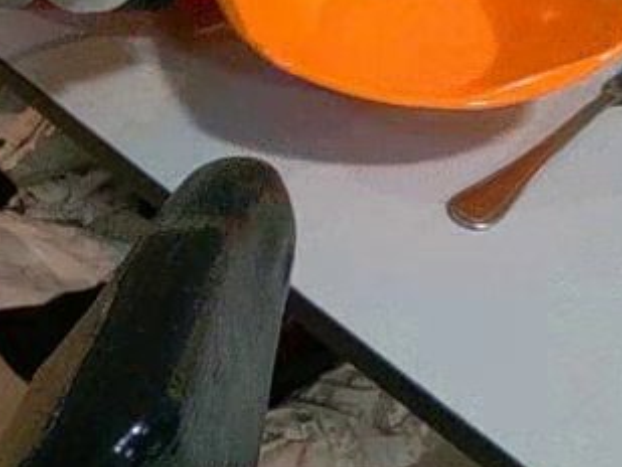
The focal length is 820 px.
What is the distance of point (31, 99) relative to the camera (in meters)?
0.364

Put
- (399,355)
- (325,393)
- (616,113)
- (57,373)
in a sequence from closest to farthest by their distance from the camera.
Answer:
(57,373) → (399,355) → (616,113) → (325,393)

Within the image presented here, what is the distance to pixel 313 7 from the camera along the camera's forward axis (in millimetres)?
391

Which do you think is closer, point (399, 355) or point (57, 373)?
point (57, 373)

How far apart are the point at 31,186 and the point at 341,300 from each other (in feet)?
2.409

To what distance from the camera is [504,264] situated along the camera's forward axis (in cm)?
29.5

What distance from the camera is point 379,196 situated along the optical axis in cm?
31.5

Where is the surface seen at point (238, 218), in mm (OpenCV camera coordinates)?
(-7, -2, 86)

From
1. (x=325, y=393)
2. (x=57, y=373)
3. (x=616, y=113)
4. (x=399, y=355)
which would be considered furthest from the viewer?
(x=325, y=393)

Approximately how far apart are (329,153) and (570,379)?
12.9cm

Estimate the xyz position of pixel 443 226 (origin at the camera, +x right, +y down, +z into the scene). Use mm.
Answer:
(50, -3, 306)

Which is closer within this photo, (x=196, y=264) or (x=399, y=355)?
(x=196, y=264)

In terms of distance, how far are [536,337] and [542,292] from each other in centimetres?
2.0

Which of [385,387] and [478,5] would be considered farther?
[478,5]

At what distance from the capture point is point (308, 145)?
0.333 meters

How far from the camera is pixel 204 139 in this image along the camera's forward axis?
33.2 centimetres

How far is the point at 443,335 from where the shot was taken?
0.273 metres

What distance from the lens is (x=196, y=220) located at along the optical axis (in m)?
0.084

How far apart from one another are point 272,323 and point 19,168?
3.040 feet

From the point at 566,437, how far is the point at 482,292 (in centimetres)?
5.8

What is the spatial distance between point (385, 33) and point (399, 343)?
0.175 meters

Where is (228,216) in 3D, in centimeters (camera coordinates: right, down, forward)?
(-0.8, -0.2, 8.5)

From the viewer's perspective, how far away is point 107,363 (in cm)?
6.7
